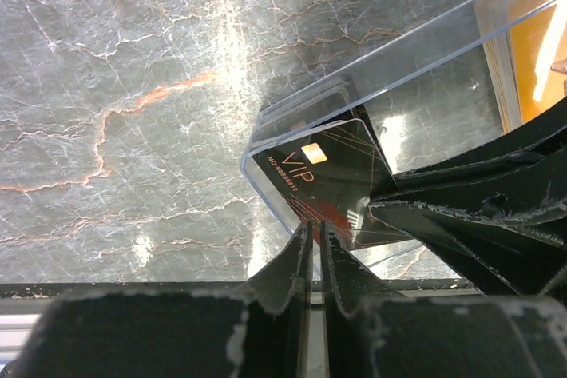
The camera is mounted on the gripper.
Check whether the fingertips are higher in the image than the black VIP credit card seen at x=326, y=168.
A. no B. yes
A. no
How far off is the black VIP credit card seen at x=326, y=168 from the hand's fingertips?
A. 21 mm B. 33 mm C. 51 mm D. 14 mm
B. 33 mm
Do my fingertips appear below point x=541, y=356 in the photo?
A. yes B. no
B. no
